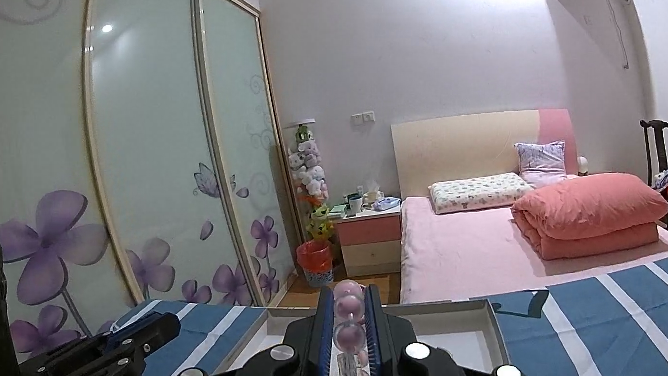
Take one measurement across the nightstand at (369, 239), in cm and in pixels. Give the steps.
Physical span ≈ 46.7 cm
Edge pixels: (366, 210), (374, 274)
Apparent span = √((374 − 366)² + (274 − 210)²) = 64 px
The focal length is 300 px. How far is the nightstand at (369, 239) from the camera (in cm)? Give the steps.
Distance from the camera = focal length × physical span ÷ apparent span = 300 × 46.7 ÷ 64 = 218.9 cm
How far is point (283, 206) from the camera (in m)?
2.272
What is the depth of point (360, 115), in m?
2.159
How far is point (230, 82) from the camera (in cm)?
166.5
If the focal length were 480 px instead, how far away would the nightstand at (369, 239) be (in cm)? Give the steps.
Distance from the camera = focal length × physical span ÷ apparent span = 480 × 46.7 ÷ 64 = 350.2 cm
